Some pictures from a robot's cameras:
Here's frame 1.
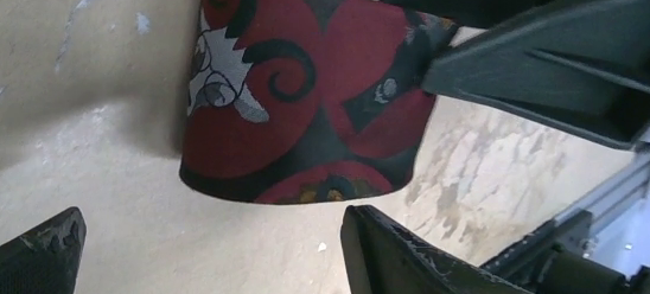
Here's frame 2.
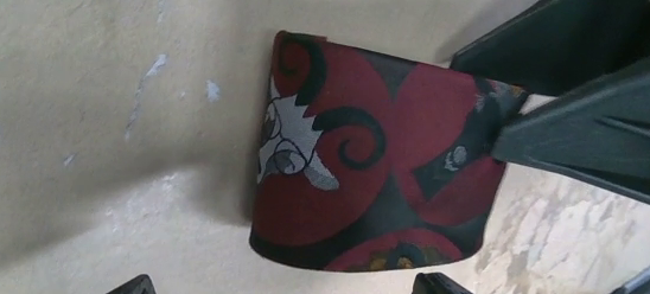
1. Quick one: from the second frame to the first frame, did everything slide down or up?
Up.
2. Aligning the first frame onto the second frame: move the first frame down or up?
Down.
